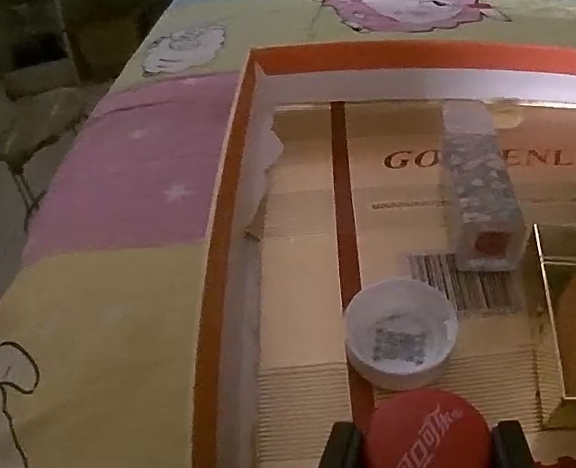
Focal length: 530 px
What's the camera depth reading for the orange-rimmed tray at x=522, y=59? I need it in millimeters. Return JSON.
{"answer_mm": 218}

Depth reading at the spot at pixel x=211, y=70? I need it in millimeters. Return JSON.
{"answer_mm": 285}

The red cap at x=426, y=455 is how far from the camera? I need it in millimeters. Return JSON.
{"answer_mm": 104}

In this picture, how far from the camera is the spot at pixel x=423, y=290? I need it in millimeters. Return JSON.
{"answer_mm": 143}

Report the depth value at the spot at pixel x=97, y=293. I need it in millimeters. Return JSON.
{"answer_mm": 176}

